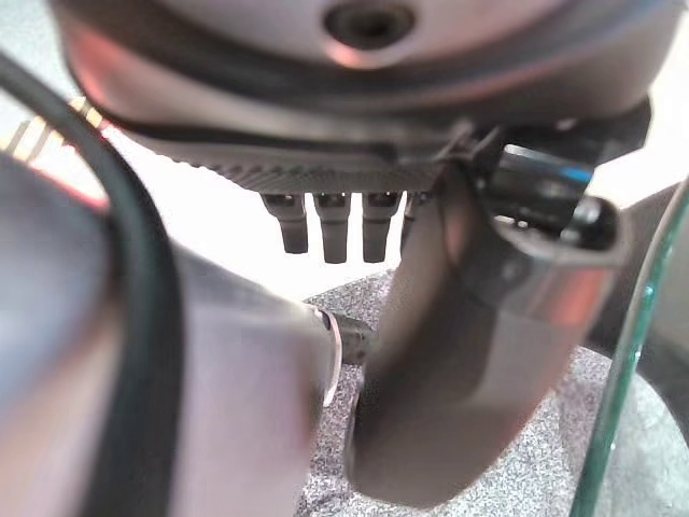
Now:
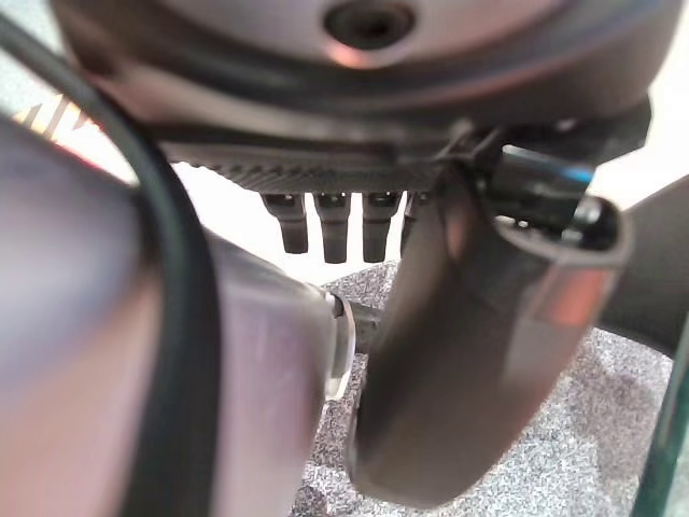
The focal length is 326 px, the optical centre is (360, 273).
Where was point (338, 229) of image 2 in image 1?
on the gripper
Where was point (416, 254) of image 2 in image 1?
on the gripper
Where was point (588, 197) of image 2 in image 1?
on the gripper
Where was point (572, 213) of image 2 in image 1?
on the gripper
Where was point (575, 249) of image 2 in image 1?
on the gripper
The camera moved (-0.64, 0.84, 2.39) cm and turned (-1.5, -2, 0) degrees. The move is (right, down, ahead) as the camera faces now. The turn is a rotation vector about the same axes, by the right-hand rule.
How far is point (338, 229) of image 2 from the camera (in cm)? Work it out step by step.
Same point in image 1: it moves with the camera, so can't triangulate
Depth by eye ≈ 17.1 cm
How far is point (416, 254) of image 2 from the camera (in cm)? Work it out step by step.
Same point in image 1: it moves with the camera, so can't triangulate
Depth by eye ≈ 8.2 cm
